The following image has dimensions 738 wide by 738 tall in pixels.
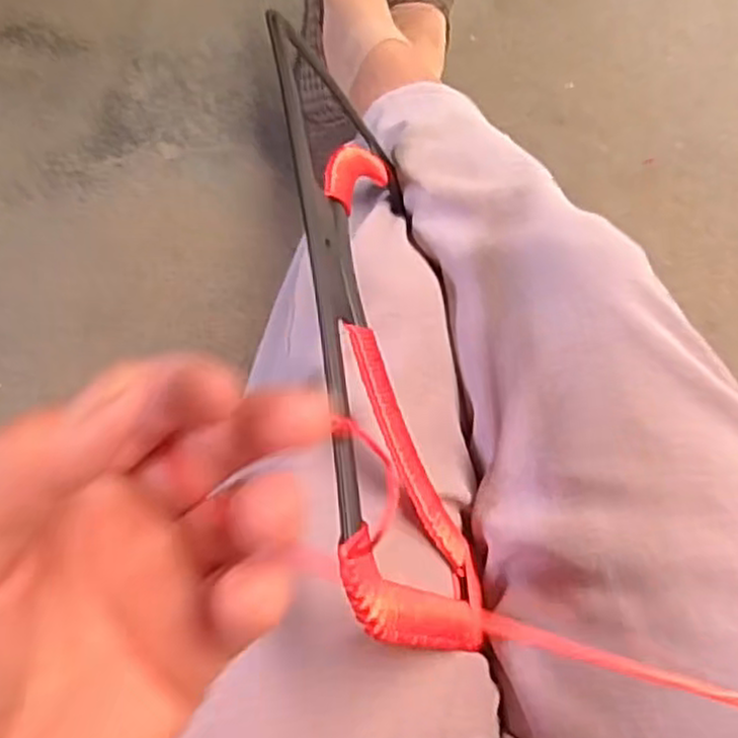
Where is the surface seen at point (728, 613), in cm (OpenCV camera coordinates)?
(14.0, 9.5, 29.9)

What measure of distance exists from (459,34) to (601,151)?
218 millimetres

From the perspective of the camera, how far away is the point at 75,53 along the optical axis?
2.825ft

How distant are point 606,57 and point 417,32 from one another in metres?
0.265

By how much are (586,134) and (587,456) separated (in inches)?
24.25

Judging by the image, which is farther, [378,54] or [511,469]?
[378,54]

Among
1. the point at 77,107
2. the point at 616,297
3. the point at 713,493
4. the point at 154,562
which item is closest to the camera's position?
the point at 154,562

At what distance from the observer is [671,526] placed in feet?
1.032

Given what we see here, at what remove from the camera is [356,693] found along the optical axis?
304mm

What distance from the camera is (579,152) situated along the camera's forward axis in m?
0.844

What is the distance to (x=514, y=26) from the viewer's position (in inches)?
34.25

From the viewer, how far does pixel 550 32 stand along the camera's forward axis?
2.849ft

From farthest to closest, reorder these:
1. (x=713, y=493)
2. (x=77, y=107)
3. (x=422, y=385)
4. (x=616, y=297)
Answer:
(x=77, y=107) → (x=422, y=385) → (x=616, y=297) → (x=713, y=493)

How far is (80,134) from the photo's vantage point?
0.841 m

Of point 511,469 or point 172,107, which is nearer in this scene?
point 511,469

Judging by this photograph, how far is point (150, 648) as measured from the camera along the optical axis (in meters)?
0.191

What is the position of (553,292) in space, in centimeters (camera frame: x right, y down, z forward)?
(8.9, -3.7, 36.0)

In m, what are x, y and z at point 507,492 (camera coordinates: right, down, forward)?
(0.066, 0.059, 0.361)

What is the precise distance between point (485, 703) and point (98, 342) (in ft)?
2.017

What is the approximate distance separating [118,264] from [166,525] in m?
0.663

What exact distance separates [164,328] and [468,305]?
0.476 m

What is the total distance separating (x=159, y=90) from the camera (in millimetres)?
851

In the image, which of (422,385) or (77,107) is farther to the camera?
(77,107)
